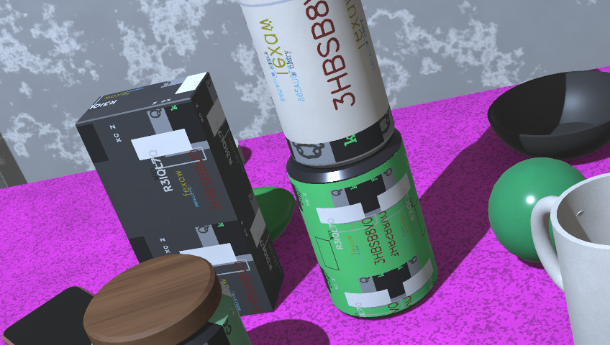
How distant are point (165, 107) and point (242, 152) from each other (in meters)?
0.303

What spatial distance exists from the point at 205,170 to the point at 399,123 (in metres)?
0.300

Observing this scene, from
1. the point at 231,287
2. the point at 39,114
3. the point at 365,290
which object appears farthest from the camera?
the point at 39,114

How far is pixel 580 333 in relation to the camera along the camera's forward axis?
414mm

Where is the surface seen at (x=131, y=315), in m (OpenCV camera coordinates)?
(-0.090, 0.074, 0.429)

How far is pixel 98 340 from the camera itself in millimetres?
421

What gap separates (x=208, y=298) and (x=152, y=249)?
14.2 cm

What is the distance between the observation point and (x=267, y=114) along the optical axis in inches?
35.93

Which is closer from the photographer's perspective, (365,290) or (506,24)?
(365,290)

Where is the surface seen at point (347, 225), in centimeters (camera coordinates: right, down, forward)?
(2.6, 3.2, 49.4)

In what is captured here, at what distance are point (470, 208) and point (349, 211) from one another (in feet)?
0.515

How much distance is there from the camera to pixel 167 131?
1.681 feet

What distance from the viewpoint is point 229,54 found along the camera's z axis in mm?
884

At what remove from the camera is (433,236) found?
1.952 feet

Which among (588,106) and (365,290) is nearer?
(365,290)

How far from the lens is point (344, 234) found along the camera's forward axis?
49.8 centimetres

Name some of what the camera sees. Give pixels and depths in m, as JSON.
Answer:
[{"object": "mug", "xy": [577, 255], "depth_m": 0.385}, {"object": "box", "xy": [183, 184], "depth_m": 0.530}, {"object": "bowl", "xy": [555, 115], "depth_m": 0.681}, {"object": "can", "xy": [367, 231], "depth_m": 0.496}]

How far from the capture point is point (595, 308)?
0.393 meters
